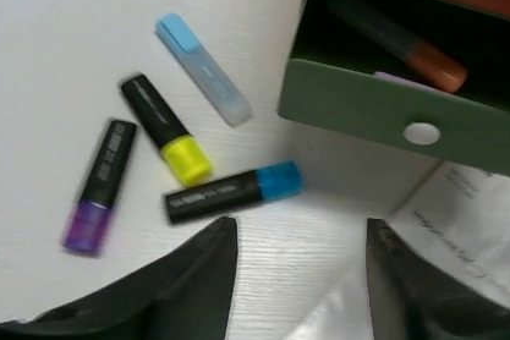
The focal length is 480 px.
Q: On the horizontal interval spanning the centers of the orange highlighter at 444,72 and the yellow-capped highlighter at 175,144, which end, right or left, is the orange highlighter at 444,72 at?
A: right
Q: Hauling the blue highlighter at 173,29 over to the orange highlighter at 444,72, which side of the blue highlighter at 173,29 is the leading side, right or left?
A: right
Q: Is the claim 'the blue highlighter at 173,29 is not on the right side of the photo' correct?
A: yes
